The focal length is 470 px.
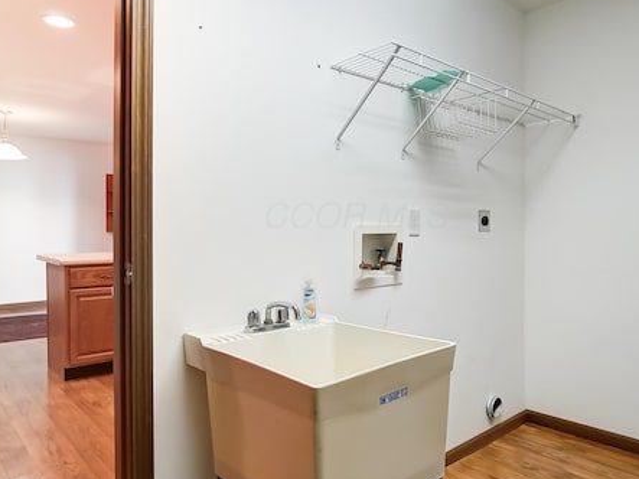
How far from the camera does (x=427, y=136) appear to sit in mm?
2109

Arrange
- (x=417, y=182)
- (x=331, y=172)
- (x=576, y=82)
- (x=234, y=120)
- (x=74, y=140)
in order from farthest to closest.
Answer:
(x=74, y=140) → (x=576, y=82) → (x=417, y=182) → (x=331, y=172) → (x=234, y=120)

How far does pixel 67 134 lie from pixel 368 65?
6.14 metres

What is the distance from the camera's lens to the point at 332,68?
5.67 feet

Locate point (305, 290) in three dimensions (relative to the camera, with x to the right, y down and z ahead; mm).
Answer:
(-45, 176, 1671)

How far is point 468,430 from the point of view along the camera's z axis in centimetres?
233

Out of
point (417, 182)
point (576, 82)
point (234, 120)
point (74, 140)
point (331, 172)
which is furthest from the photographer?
point (74, 140)

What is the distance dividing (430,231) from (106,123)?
16.5 feet

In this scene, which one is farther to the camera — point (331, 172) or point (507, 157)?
point (507, 157)

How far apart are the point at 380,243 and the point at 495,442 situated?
1.33 m

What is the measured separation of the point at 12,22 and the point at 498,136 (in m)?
2.98

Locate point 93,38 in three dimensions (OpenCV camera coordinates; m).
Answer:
(-1.50, -1.34, 3.22)

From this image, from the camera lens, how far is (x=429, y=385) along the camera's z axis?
1225 mm

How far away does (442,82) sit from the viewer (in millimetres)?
1896

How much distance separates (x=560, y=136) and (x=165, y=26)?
7.07 feet

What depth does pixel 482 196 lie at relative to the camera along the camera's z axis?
2.42 metres

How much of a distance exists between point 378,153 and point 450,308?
0.85 meters

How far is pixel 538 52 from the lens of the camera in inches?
103

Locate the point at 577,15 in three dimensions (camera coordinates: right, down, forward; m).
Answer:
(1.42, -1.23, 2.45)

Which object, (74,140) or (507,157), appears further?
(74,140)

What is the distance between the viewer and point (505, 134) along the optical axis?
7.80 ft

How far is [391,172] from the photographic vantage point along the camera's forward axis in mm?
1973

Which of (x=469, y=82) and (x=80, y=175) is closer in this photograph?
(x=469, y=82)
